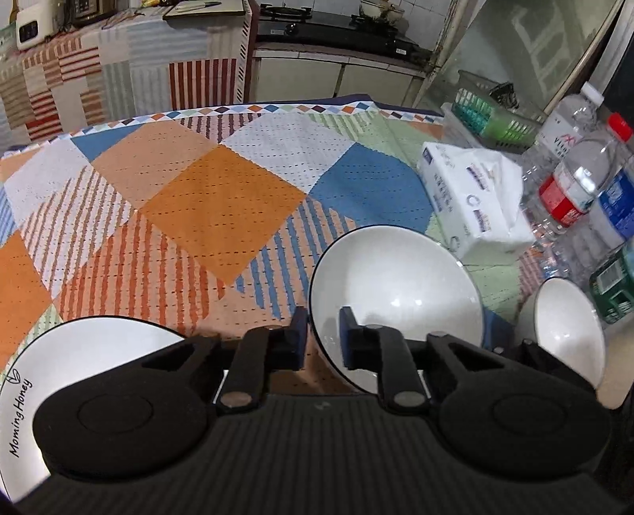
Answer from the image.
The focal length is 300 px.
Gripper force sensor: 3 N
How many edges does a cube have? A cube has 12 edges.
How far does the tissue pack at (476, 197) lie from the point of view of this shot, in inches? Tell me briefly. Somewhere near 9.9 inches.
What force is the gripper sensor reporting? The gripper force sensor reports 3 N.
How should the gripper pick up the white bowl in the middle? Grip it gently by the rim and keep it level, since it could chip or break if dropped.
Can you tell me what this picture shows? It shows a table with a patterned cloth, white dishes, a pack of tissues and some plastic bottles, with a black gripper in front and a kitchen counter behind.
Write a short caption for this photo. A black gripper hovers over white dishes on a colourful patchwork tablecloth.
Between the smaller white bowl at (563, 321) and the green basket at (491, 114), which is nearer the lens? Answer in a sentence. The smaller white bowl is in front.
